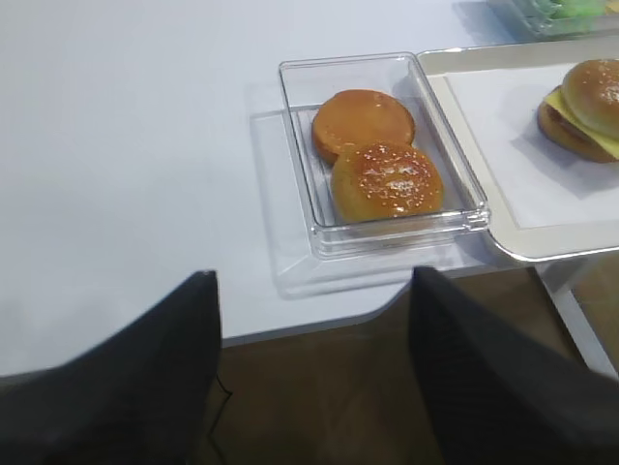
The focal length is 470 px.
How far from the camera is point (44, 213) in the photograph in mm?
393

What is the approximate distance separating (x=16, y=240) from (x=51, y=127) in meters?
0.126

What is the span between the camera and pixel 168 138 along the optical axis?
449 millimetres

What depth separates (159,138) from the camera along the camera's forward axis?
0.448 metres

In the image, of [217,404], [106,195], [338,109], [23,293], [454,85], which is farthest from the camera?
[217,404]

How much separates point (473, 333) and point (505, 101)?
46.3cm

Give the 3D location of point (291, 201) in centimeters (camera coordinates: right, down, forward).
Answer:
(-1.7, -0.7, 41.0)

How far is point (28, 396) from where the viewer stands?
6.4cm

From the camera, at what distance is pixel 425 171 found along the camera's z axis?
38.2 centimetres

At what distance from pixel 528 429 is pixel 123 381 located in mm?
55

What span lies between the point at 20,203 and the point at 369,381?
3.052 ft

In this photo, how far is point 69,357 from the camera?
1.066ft

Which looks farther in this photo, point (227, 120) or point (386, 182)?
point (227, 120)

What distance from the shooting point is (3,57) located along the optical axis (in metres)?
0.506

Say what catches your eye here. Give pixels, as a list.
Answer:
- bun tub (295, 145)

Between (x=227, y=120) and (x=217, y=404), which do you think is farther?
(x=217, y=404)

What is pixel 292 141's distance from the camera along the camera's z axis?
0.452 metres

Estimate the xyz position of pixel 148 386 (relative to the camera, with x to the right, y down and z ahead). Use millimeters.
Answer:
(-25, 27, 73)
